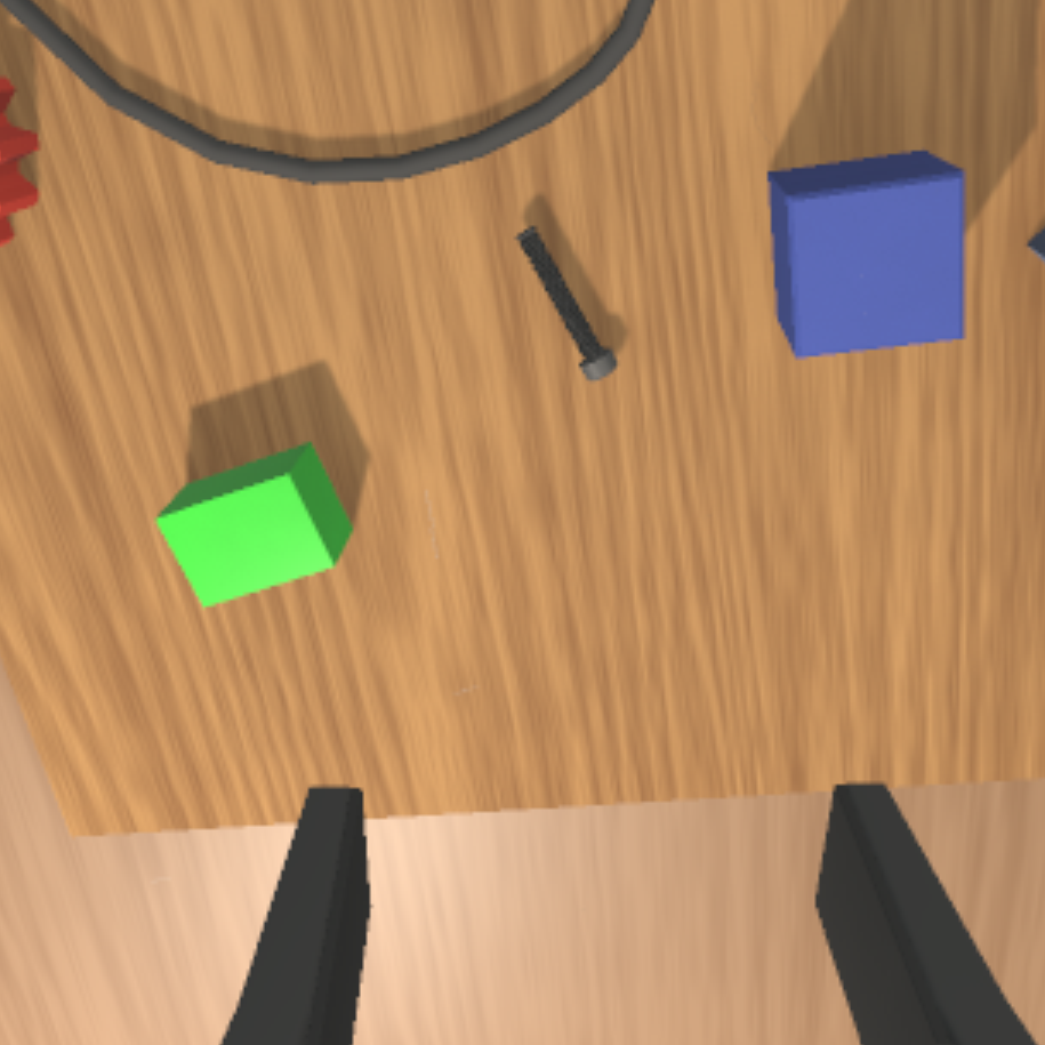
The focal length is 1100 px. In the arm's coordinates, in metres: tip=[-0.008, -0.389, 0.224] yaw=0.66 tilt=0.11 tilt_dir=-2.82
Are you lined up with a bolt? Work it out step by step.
Bolt: pixel (567, 306)
Spot straight below the gripper: (613, 343)
Gap right in the picture ~ -0.011 m
Gap up in the picture ~ 0.011 m
Picture right, in the arm's axes = (cos(yaw), sin(yaw)) = (cos(0.66), sin(0.66)) = (0.790, 0.613)
Picture up, in the arm's axes = (-sin(yaw), cos(yaw)) = (-0.613, 0.790)
Move = gap right * picture right + gap up * picture up = -0.011 * (0.790, 0.613) + 0.011 * (-0.613, 0.790) = (-0.015, 0.002) m
Target = tip + move = (-0.008, -0.389) + (-0.015, 0.002) = (-0.023, -0.387) m
Distance to move = sqrt((-0.015)**2 + 0.002**2) = 0.015 m
Lined up (within 0.02 m)? 0.015 < 0.02, so yes
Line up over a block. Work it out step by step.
Block: pixel (868, 251)
Spot straight below the gripper: (613, 343)
Gap right in the picture ~ 0.055 m
Gap up in the picture ~ 0.033 m
Picture right, in the arm's axes = (cos(yaw), sin(yaw)) = (cos(0.66), sin(0.66)) = (0.790, 0.613)
Picture up, in the arm's axes = (-sin(yaw), cos(yaw)) = (-0.613, 0.790)
Move = gap right * picture right + gap up * picture up = 0.055 * (0.790, 0.613) + 0.033 * (-0.613, 0.790) = (0.023, 0.060) m
Target = tip + move = (-0.008, -0.389) + (0.023, 0.060) = (0.015, -0.329) m
Distance to move = sqrt(0.023**2 + 0.060**2) = 0.064 m
Lined up before moving (within 0.02 m)? 0.064 >= 0.02, so no
